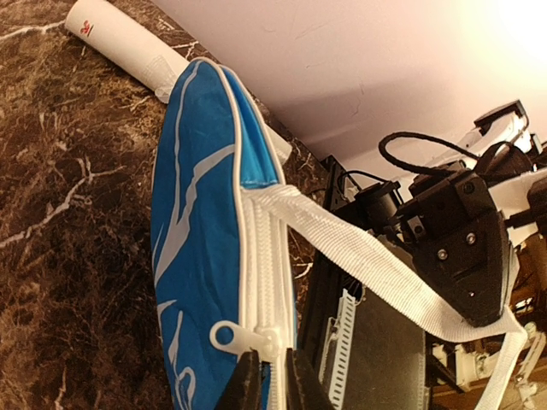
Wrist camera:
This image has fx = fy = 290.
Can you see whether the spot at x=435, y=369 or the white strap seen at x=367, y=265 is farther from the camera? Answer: The spot at x=435, y=369, it's more distant.
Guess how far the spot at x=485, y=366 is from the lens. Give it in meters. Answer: Looks like 0.69 m.
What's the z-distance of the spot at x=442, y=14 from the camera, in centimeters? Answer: I'd estimate 43 cm.
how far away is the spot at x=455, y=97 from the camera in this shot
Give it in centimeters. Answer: It's roughly 54 cm from the lens.
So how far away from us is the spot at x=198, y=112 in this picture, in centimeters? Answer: I'd estimate 14 cm.
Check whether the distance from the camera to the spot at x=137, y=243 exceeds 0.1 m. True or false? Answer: true
